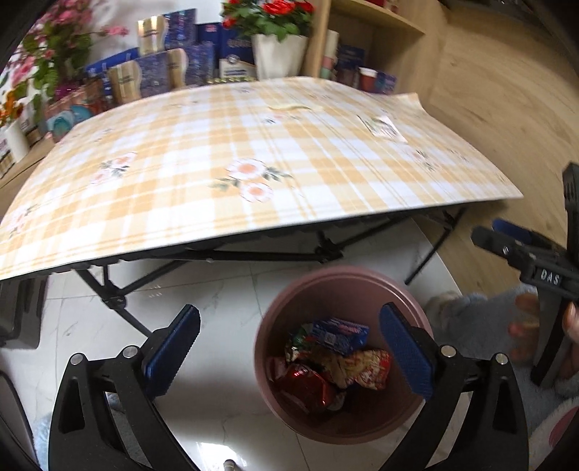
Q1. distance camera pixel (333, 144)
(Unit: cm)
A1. It's roughly 26.7 cm from the lens.

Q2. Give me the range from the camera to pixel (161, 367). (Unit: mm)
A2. Around 64 mm.

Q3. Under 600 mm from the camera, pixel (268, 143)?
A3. yep

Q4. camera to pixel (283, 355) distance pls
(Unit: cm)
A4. It's about 38.8 cm away.

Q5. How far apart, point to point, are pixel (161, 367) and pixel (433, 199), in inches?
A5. Estimated: 11.3 in.

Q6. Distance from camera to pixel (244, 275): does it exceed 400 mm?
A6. yep

